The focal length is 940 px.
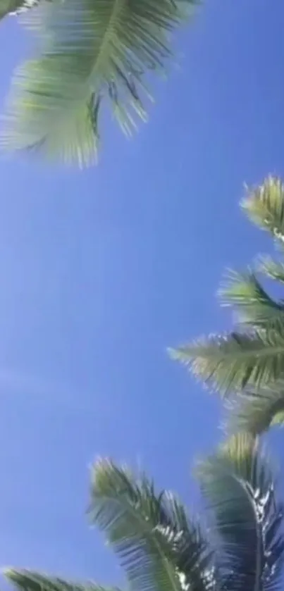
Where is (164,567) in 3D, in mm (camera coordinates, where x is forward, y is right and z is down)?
(8836, 213, 2566)

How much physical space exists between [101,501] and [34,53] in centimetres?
487

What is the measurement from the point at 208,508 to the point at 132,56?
5.28m

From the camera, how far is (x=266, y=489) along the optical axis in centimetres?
934

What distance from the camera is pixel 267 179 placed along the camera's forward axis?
1072 cm

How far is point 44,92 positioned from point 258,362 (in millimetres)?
5063

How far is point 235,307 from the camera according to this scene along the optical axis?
10758 mm

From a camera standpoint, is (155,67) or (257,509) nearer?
(155,67)

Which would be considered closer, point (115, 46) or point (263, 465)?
point (115, 46)

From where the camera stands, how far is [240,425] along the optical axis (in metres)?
10.6

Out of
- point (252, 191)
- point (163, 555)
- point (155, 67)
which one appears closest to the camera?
point (155, 67)

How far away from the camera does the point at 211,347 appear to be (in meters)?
10.3

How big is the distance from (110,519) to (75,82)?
15.9 ft

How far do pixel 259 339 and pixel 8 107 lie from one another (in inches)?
201

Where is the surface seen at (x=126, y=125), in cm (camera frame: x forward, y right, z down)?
(562, -9, -102)

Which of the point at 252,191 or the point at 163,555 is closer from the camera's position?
the point at 163,555

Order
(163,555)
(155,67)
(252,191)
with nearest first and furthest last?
(155,67) < (163,555) < (252,191)

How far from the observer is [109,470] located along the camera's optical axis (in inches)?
359

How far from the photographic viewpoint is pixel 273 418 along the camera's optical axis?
1056 centimetres

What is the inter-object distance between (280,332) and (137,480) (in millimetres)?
2202

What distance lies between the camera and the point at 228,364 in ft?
33.2

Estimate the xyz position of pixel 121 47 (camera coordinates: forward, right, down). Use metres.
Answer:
(5.58, -0.12, -1.48)

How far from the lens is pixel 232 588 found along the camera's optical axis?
8.77 meters
